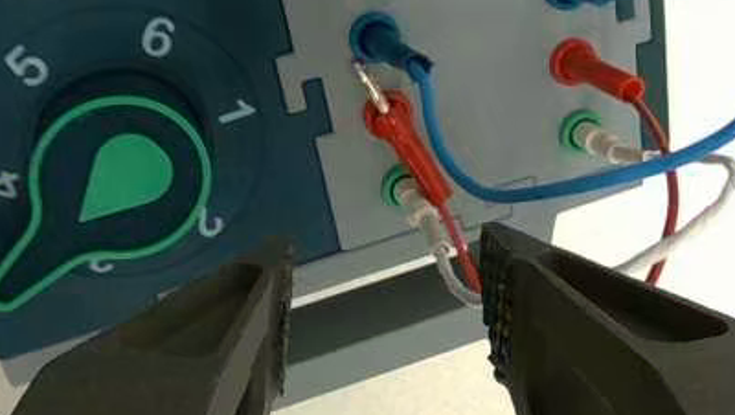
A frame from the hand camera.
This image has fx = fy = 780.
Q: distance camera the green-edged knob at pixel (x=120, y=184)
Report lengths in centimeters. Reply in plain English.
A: It's about 18.3 centimeters away.
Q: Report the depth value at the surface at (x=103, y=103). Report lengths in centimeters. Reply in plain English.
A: Somewhere near 17.4 centimeters.
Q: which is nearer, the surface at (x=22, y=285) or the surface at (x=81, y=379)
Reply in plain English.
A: The surface at (x=81, y=379) is nearer.
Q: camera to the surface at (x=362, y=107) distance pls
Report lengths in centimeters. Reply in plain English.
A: Roughly 21.6 centimeters.
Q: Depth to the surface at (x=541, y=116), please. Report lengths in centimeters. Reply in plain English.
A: Close to 23.5 centimeters.
